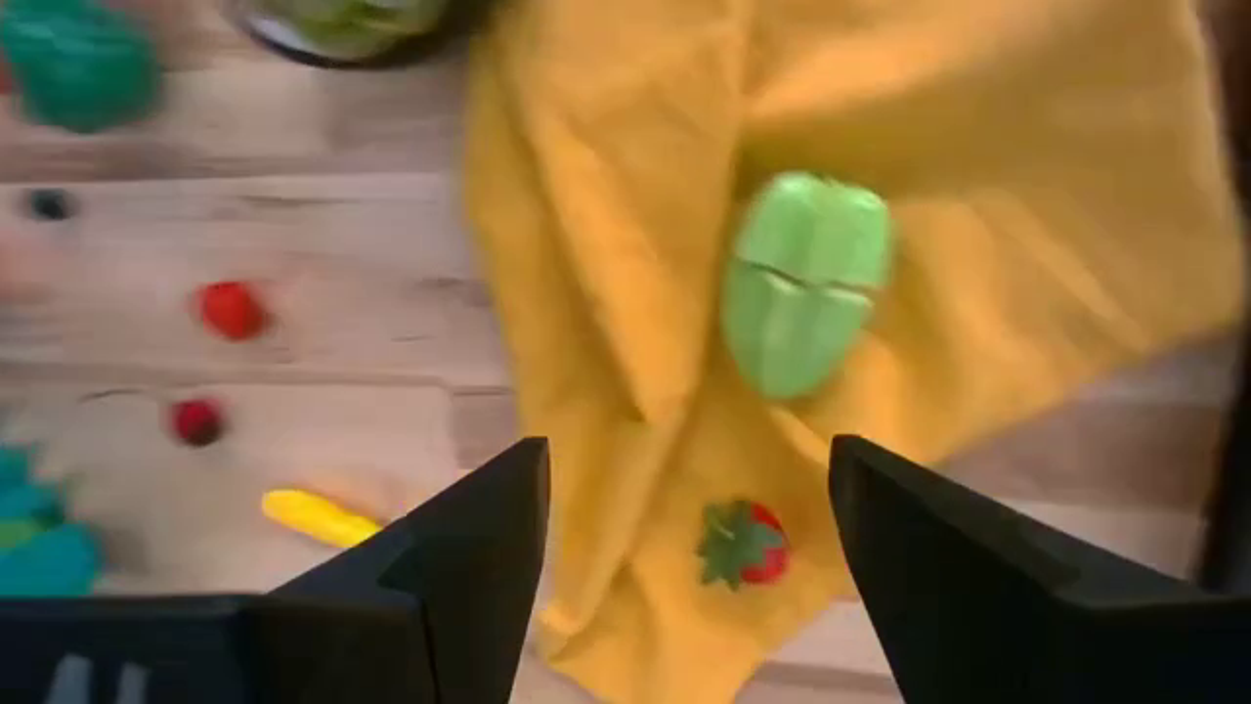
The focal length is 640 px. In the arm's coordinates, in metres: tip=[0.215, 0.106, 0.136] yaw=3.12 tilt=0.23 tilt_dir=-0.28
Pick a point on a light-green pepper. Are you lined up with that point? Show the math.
Light-green pepper: at (806, 255)
Where the gripper would land: (744, 301)
Offset right in the image ≈ 0.020 m
Offset up in the image ≈ 0.017 m
Image right, in the arm's axes = (cos(yaw), sin(yaw)) = (cos(3.12), sin(3.12)) = (-1.000, 0.022)
Image up, in the arm's axes = (-sin(yaw), cos(yaw)) = (-0.022, -1.000)
Move = offset right · image right + offset up · image up = 0.020 · (-1.000, 0.022) + 0.017 · (-0.022, -1.000) = (-0.020, -0.017) m
Goal = tip + move = (0.215, 0.106) + (-0.020, -0.017) = (0.195, 0.089) m
Length of the move = √((-0.020)² + (-0.017)²) = 0.026 m
Lined up (within 0.02 m)? 0.026 ≥ 0.02, so no
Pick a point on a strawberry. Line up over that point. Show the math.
Strawberry: at (743, 544)
Where the gripper would land: (744, 301)
Offset right in the image ≈ 0.005 m
Offset up in the image ≈ -0.098 m
Image right, in the arm's axes = (cos(yaw), sin(yaw)) = (cos(3.12), sin(3.12)) = (-1.000, 0.022)
Image up, in the arm's axes = (-sin(yaw), cos(yaw)) = (-0.022, -1.000)
Move = offset right · image right + offset up · image up = 0.005 · (-1.000, 0.022) + (-0.098) · (-0.022, -1.000) = (-0.003, 0.098) m
Goal = tip + move = (0.215, 0.106) + (-0.003, 0.098) = (0.212, 0.204) m
Length of the move = √((-0.003)² + 0.098²) = 0.098 m
Lined up before the move (within 0.02 m)? 0.098 ≥ 0.02, so no
